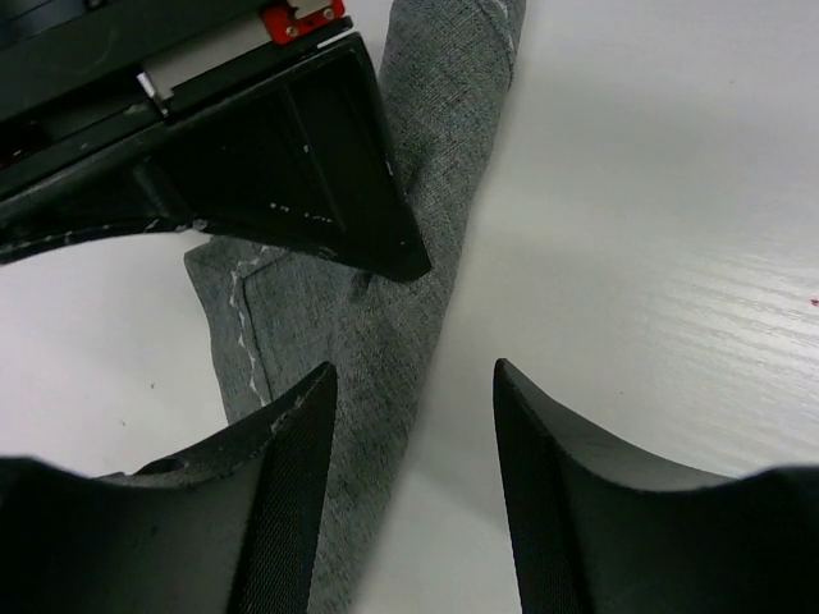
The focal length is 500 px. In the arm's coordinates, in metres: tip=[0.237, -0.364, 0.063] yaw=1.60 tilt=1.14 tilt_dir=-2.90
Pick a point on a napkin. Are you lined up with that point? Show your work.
Napkin: at (448, 141)
Spot straight below the gripper: (468, 382)
Gap right in the picture ~ 0.006 m (as if seen from straight overhead; perspective puts the point's pixel left of the landing spot)
Gap up in the picture ~ 0.084 m
Picture right, in the arm's axes = (cos(yaw), sin(yaw)) = (cos(1.60), sin(1.60)) = (-0.029, 1.000)
Picture up, in the arm's axes = (-sin(yaw), cos(yaw)) = (-1.000, -0.029)
Move = gap right * picture right + gap up * picture up = 0.006 * (-0.029, 1.000) + 0.084 * (-1.000, -0.029) = (-0.084, 0.004) m
Goal = tip + move = (0.237, -0.364) + (-0.084, 0.004) = (0.153, -0.360) m
Length of the move = sqrt((-0.084)**2 + 0.004**2) = 0.084 m
Lined up (within 0.02 m)? 0.084 >= 0.02, so no
